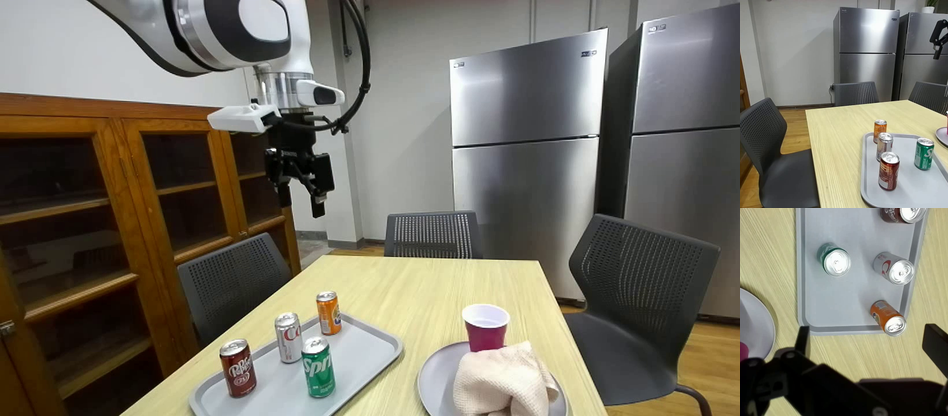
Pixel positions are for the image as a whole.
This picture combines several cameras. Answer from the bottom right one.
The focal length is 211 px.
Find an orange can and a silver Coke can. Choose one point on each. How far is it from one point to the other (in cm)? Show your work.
Orange can: pixel (885, 316), depth ≈ 50.1 cm
Silver Coke can: pixel (883, 264), depth ≈ 47.4 cm
Offset in the image plane ≈ 11.8 cm
Depth offset = 50.1 − 47.4 = 2.7 cm
Total distance = √(offset in the image plane² + depth offset²) = √(11.8² + 2.7²) = 12.1 cm
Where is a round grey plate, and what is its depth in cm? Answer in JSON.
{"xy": [757, 323], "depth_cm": 55.2}
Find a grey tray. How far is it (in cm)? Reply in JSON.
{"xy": [842, 303], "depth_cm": 56.5}
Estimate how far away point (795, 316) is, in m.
0.563
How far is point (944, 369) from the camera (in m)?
0.133
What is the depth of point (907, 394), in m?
0.086
